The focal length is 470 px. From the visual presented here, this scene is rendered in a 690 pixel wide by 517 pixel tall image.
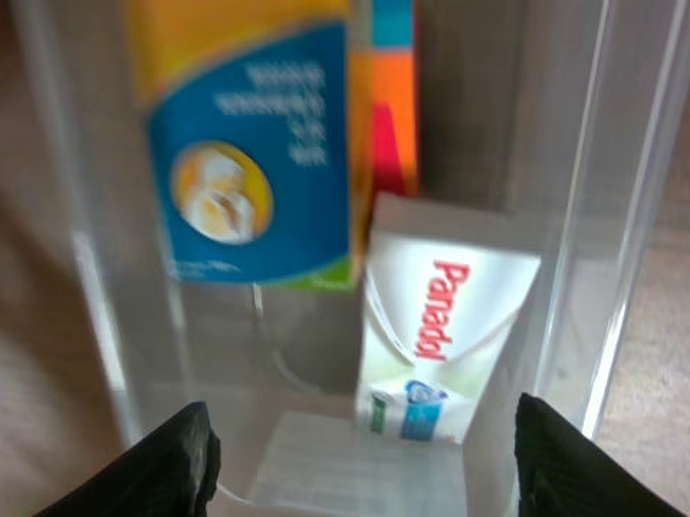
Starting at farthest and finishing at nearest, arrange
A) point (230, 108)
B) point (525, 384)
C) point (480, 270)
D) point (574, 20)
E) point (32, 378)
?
point (32, 378), point (525, 384), point (574, 20), point (480, 270), point (230, 108)

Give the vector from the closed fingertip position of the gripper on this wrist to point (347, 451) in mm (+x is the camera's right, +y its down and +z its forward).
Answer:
(1, 65, 145)

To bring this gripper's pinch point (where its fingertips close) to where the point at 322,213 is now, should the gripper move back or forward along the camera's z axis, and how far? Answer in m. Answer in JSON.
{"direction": "forward", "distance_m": 0.029}

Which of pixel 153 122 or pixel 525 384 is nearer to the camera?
pixel 153 122

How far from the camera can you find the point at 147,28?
113mm

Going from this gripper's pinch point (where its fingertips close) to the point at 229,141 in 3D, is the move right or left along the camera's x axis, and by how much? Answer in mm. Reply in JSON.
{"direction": "left", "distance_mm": 30}

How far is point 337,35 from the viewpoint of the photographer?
10.7 centimetres

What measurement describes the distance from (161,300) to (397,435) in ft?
0.459

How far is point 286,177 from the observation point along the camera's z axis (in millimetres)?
121

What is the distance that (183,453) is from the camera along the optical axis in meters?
0.080

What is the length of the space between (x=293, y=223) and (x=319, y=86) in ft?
0.117

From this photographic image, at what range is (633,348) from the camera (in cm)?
21.6

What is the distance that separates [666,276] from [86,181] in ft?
0.894

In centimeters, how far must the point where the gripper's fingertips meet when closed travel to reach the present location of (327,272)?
4.8

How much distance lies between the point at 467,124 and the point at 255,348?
0.154m

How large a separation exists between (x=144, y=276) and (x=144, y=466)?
0.623 feet

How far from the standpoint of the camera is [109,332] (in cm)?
26.1

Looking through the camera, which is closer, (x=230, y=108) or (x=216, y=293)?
(x=230, y=108)

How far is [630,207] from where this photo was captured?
193 mm

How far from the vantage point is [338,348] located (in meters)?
0.240

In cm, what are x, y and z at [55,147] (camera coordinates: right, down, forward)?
(-14.1, -5.4, 22.5)

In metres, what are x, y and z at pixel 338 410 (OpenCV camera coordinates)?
(-0.003, 0.083, 0.255)

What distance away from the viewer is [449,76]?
186 mm

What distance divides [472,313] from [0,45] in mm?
238

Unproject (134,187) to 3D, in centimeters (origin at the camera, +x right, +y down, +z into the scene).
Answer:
(-10.2, -3.5, 22.6)

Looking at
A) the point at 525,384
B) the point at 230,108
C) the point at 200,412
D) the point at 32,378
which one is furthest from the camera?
the point at 32,378

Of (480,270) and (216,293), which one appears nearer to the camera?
(480,270)
